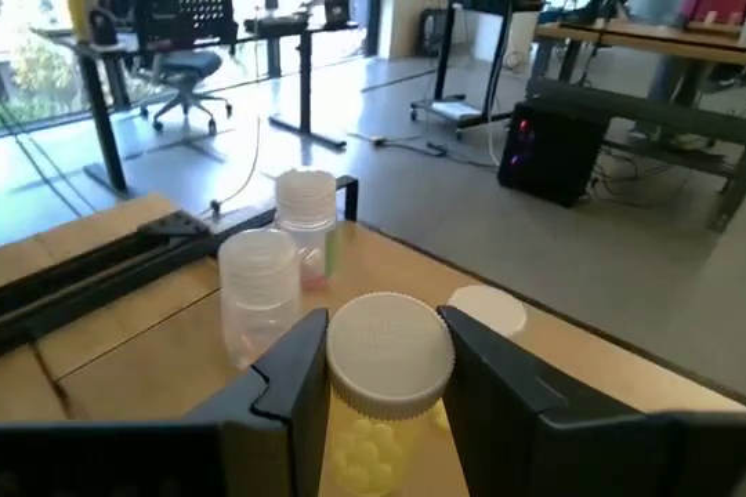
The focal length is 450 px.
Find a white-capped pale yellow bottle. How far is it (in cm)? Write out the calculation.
Pixel: (388, 344)
Edges: (334, 393), (439, 396)
Size in the image = √((439 − 334)² + (396 − 393)²) = 105 px
Physical size ≈ 2.0 cm
Depth = focal length × physical size / size in the image = 450 × 2.0 / 105 = 8.6 cm
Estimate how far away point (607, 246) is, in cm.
220.3
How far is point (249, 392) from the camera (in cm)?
6.4
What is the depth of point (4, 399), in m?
0.350
